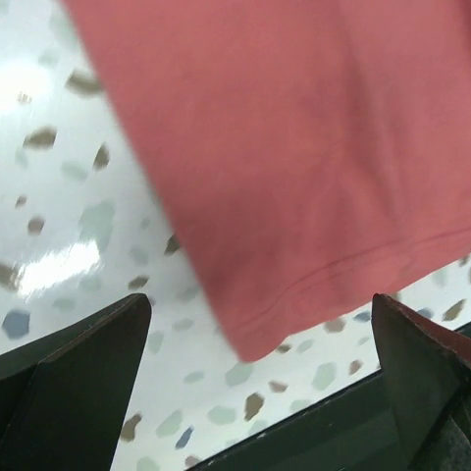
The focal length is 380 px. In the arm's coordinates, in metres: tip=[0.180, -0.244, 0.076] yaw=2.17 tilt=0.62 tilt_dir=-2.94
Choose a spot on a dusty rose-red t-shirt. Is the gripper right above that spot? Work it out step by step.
Dusty rose-red t-shirt: at (331, 147)
Where the gripper would land: (233, 256)
Error right in the picture ≈ 0.052 m
Error up in the picture ≈ 0.055 m
Picture right, in the arm's axes = (cos(yaw), sin(yaw)) = (cos(2.17), sin(2.17)) = (-0.564, 0.826)
Picture up, in the arm's axes = (-sin(yaw), cos(yaw)) = (-0.826, -0.564)
Move = error right × picture right + error up × picture up = 0.052 × (-0.564, 0.826) + 0.055 × (-0.826, -0.564) = (-0.075, 0.012) m
Goal = tip + move = (0.180, -0.244) + (-0.075, 0.012) = (0.105, -0.232) m
Length of the move = √((-0.075)² + 0.012²) = 0.076 m
Lined up (within 0.02 m)? 0.076 ≥ 0.02, so no
